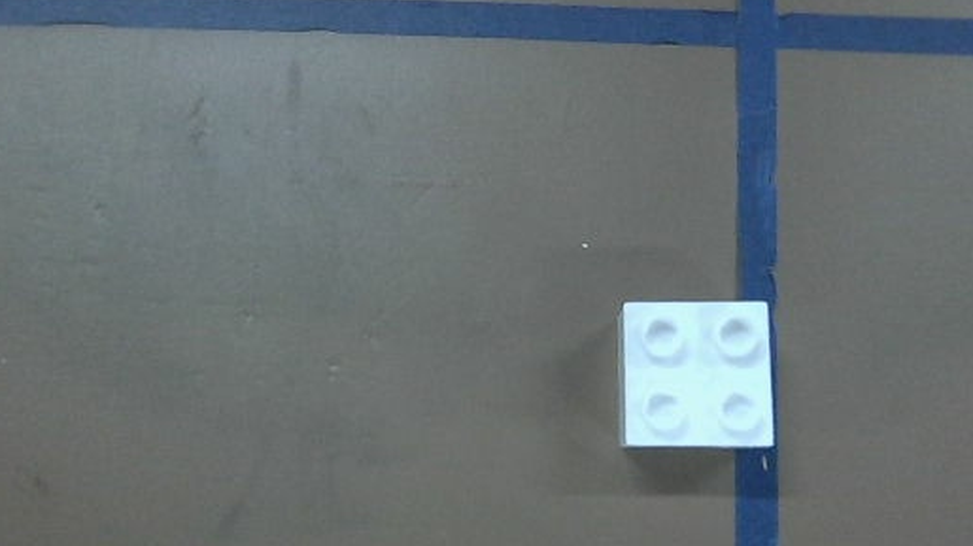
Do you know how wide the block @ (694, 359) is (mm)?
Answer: 33
